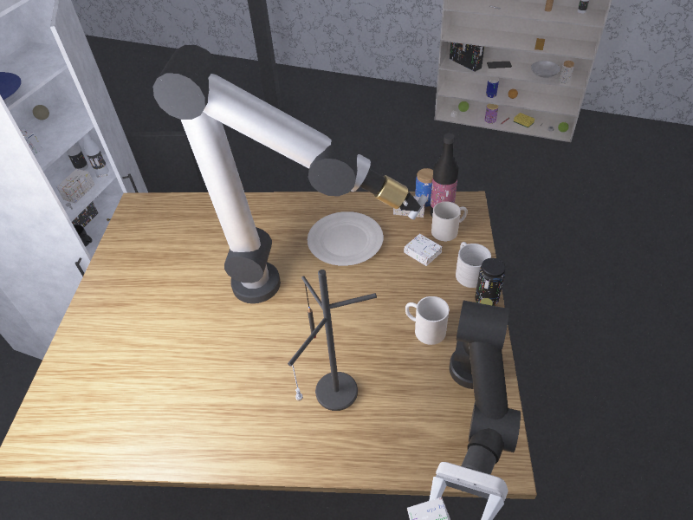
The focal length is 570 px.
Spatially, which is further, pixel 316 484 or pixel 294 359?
pixel 316 484

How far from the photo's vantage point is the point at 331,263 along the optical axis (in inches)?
67.60

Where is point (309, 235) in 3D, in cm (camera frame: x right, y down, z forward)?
(-11.7, -7.8, 180.3)

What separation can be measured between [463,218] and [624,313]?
129.0 centimetres

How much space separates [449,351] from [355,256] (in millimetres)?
421

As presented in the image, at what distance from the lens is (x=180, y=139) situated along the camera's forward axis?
281.4cm

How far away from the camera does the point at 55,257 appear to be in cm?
201.1

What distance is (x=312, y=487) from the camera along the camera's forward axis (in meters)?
1.280

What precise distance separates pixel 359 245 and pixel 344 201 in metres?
0.220

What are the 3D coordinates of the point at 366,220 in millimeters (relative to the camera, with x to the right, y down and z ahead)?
(66, -128, 1838)

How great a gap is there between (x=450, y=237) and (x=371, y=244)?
0.249 metres

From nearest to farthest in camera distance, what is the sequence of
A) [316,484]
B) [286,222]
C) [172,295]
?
1. [316,484]
2. [172,295]
3. [286,222]

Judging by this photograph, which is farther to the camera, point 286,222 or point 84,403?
point 286,222

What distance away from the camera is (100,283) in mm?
1728

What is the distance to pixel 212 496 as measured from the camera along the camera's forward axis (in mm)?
2152

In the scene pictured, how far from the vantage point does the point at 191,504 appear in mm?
2134

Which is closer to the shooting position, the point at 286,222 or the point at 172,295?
the point at 172,295

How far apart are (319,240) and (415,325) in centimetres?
43.3

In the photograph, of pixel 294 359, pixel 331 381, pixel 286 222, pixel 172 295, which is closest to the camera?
pixel 294 359

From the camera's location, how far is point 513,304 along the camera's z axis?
2.692 meters

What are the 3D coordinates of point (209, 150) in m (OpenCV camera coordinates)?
(-0.310, -0.248, 1.284)

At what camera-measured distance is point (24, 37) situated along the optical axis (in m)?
2.338

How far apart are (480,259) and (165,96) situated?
973mm
